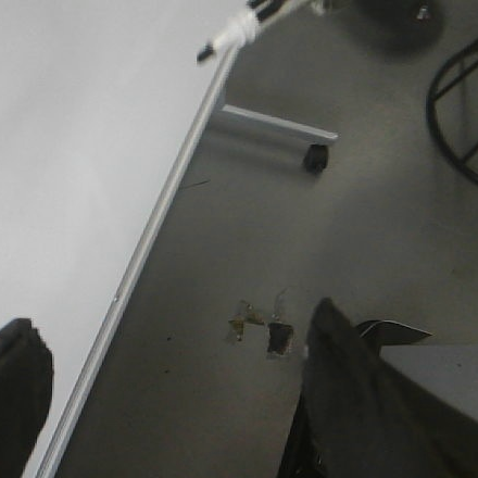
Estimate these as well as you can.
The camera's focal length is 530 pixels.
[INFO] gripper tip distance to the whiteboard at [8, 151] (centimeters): 29.5
